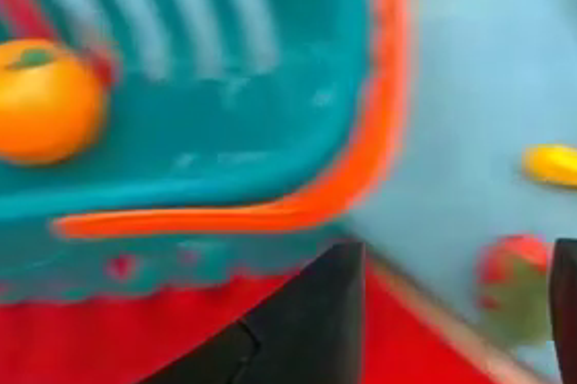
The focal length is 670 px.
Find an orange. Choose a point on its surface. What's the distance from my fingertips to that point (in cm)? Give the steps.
Where the fingertips would meet: at (449, 276), depth ≈ 11.0 cm
Orange: at (27, 99), depth ≈ 26.5 cm
Forward = object depth - fingertip depth = 26.5 - 11.0 = 15.5 cm
Right of the fingertips ≈ -15.4 cm
Down from the fingertips ≈ -4.3 cm
Distance = sqrt(forward^2 + right^2 + down^2) = sqrt(15.5^2 + (-15.4)^2 + (-4.3)^2) = 22.3 cm
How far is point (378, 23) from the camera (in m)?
0.211
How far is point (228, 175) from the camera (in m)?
0.170
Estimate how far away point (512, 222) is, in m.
0.260
